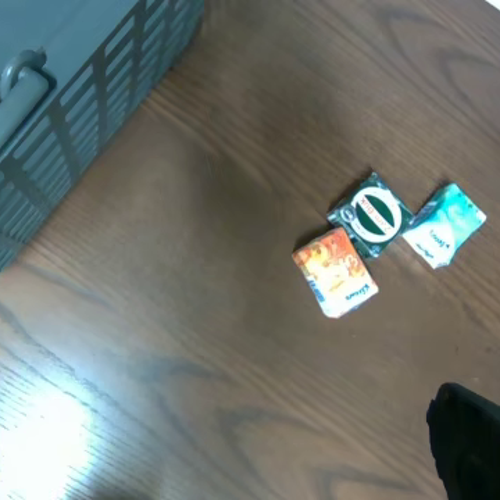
How far ahead of the fingertips, along the approach axis, is the package at (329, 261) in cm?
31.0 centimeters
Give the horizontal offset in the image from the fingertips to the packet at (372, 214). I need it in cm.
16.4 centimeters right
Looking at the gripper, is the package at (329, 261) off to its left or its right?
right
would 70 centimeters of forward travel leave the gripper short of the packet at (372, 214)
Return a boolean.
false
